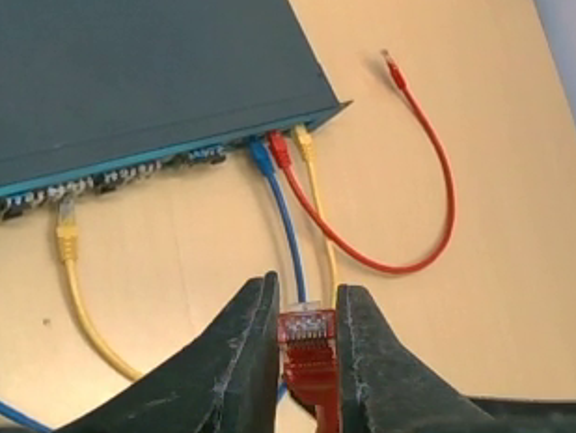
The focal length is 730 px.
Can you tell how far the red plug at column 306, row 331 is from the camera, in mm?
149 millimeters

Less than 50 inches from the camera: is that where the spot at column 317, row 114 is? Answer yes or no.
Yes

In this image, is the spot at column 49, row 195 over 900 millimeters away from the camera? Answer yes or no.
No

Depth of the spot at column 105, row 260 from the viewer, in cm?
50.3 centimeters

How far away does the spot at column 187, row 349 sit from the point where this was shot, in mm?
106 millimeters

